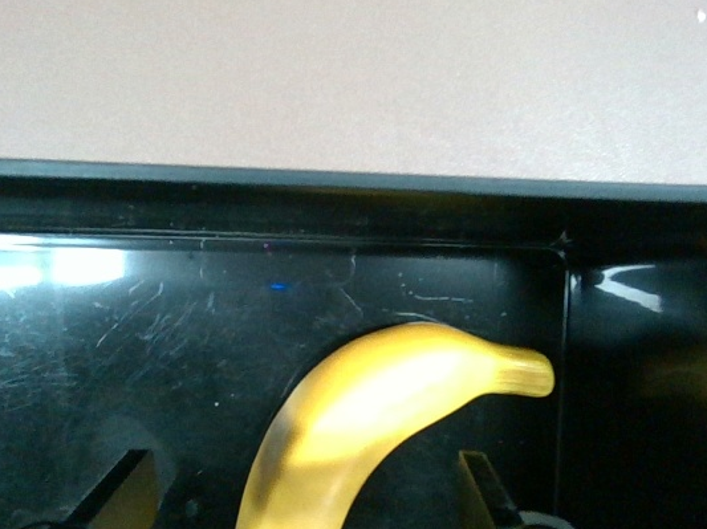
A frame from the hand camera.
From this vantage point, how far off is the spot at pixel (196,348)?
198 millimeters
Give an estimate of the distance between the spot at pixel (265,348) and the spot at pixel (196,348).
27 millimeters
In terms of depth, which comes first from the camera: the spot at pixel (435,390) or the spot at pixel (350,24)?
The spot at pixel (435,390)
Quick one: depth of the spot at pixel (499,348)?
188 millimeters
